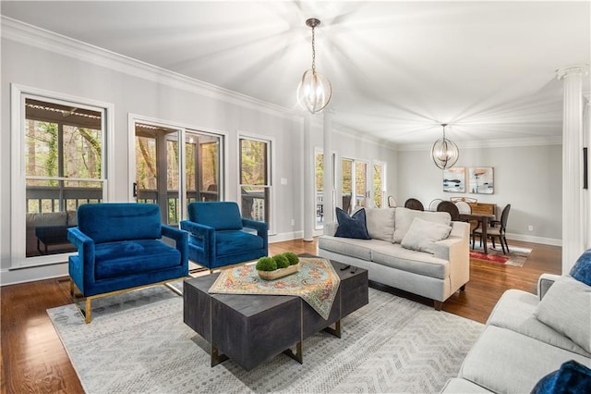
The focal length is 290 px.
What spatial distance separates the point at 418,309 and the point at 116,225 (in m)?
3.09

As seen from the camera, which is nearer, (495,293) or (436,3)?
(436,3)

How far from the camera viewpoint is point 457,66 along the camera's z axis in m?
3.73

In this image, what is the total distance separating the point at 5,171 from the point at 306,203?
4.57 metres

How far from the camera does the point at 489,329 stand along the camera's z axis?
151 cm

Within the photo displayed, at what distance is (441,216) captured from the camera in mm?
3270

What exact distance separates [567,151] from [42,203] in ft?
20.5

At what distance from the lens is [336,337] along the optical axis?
7.13 feet

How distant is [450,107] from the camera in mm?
5480

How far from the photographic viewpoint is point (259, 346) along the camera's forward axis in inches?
61.5

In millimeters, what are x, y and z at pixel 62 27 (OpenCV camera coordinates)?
(-2440, -1773, 3039)

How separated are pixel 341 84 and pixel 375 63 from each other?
86 centimetres

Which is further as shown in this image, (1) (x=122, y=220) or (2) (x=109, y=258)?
(1) (x=122, y=220)

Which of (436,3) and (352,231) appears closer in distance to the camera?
(436,3)

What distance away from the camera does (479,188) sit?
8195 mm

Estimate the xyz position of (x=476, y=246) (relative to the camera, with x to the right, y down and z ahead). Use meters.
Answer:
(3.69, 1.01, 5.94)

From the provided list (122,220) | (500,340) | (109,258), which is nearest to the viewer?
(500,340)

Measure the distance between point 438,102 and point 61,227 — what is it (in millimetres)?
5986

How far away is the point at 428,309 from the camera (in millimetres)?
2715

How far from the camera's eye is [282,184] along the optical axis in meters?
5.96

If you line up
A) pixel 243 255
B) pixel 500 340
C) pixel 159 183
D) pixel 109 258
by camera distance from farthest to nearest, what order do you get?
pixel 159 183
pixel 243 255
pixel 109 258
pixel 500 340

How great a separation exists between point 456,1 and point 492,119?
15.0ft

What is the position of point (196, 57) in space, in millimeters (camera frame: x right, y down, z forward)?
(-1259, -1763, 3684)
